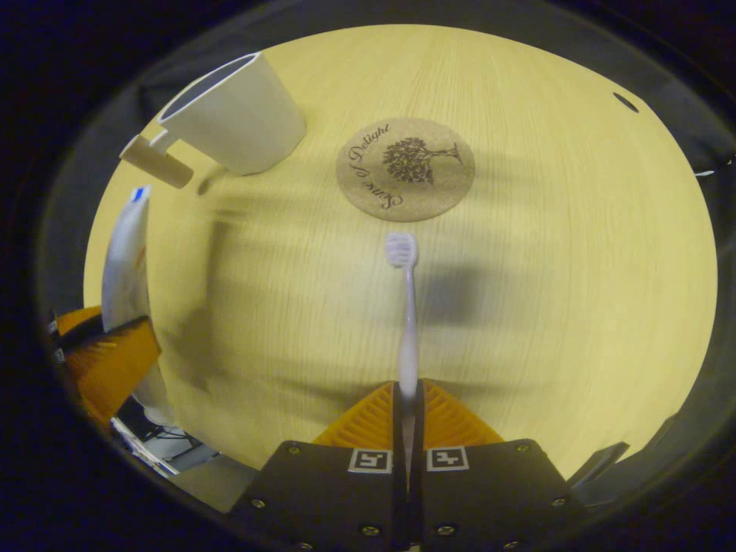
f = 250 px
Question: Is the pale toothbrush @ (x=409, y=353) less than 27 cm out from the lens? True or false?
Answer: True.

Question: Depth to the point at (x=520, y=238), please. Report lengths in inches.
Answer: 5.3

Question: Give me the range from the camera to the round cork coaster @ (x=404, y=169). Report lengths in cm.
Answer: 15.0

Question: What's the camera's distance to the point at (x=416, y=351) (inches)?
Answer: 5.5

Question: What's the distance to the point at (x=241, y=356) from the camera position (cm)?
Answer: 16.5

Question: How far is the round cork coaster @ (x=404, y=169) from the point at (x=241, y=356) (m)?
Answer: 0.195

